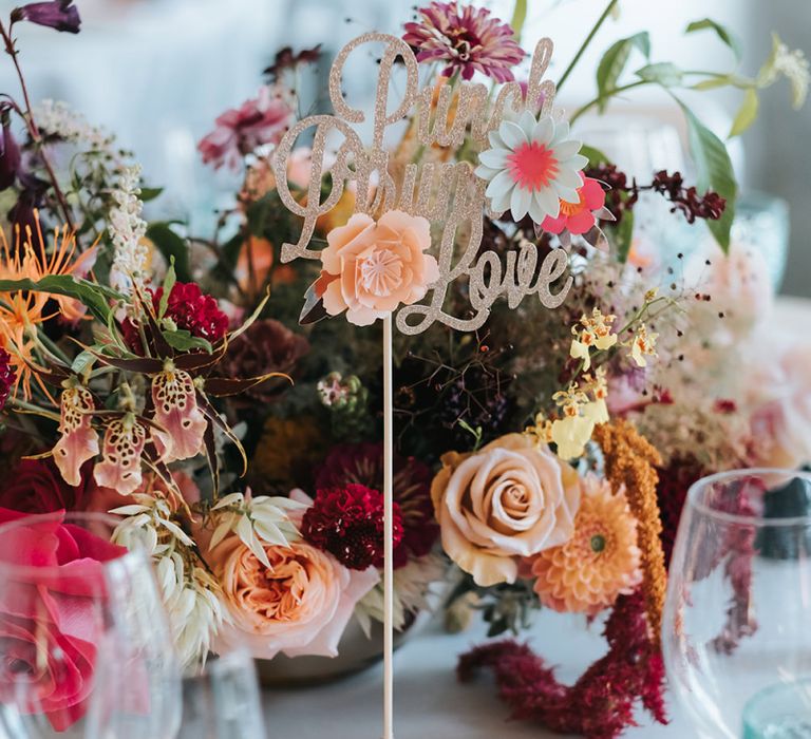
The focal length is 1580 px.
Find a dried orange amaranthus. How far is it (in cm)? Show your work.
Pixel: (643, 505)
Endpoints: (620, 420), (658, 644)
Apparent size = √((658 - 620)² + (644 - 420)²) = 227 px
Physical size ≈ 13.2 cm
Distance from the camera = focal length × physical size / apparent size = 1580 × 13.2 / 227 = 91.9 cm
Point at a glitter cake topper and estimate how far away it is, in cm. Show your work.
Pixel: (427, 181)
Endpoints: (334, 62), (549, 307)
Apparent size = √((549 - 334)² + (307 - 62)²) = 326 px
Physical size ≈ 17.0 cm
Distance from the camera = focal length × physical size / apparent size = 1580 × 17.0 / 326 = 82.4 cm
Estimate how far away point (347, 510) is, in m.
0.866
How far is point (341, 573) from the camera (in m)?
0.876
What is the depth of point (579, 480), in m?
0.912
